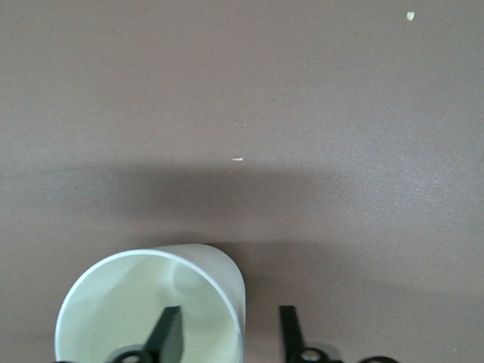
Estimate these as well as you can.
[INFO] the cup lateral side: Left.
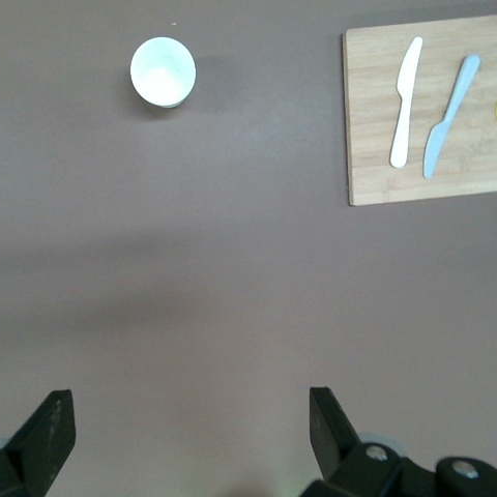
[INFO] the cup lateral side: Left.
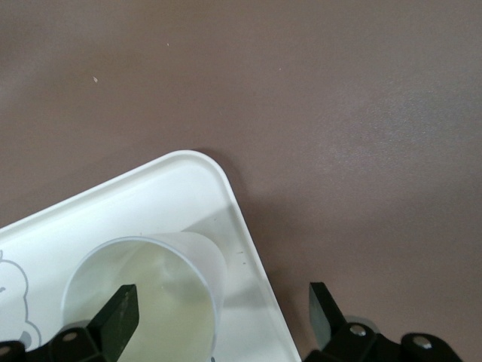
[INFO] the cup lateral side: Left.
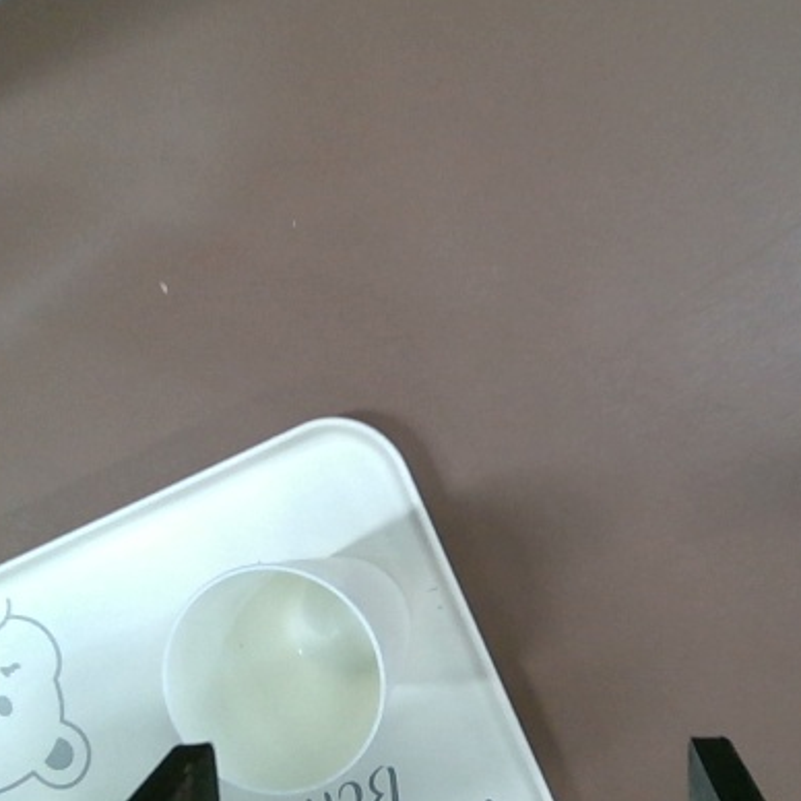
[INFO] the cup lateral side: Left.
